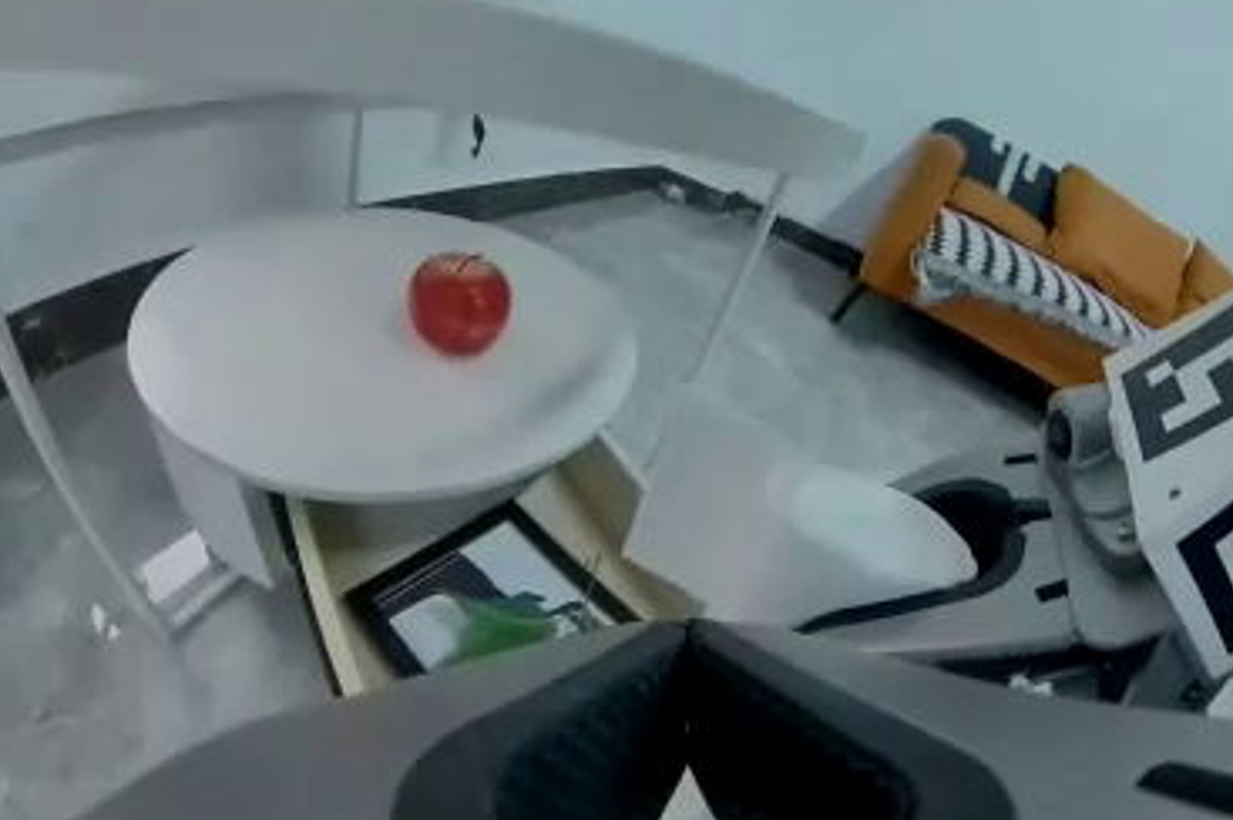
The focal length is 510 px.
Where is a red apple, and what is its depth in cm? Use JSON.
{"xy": [465, 300], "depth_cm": 36.2}
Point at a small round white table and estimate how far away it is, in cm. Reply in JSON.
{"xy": [280, 394], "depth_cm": 29.4}
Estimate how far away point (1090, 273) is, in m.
1.323
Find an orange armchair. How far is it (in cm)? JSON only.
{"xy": [1039, 243], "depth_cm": 139.4}
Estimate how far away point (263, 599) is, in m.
0.341
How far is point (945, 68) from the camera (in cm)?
150.2
